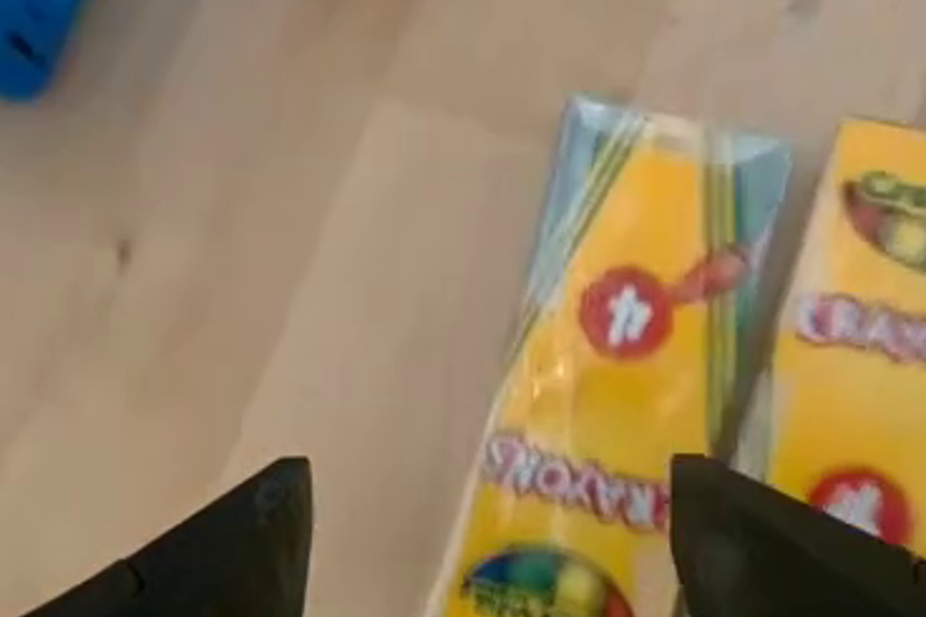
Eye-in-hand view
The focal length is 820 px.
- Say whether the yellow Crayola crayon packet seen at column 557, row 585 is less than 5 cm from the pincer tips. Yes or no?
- yes
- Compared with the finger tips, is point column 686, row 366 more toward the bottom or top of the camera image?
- top
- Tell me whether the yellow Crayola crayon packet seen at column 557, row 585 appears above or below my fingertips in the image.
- below
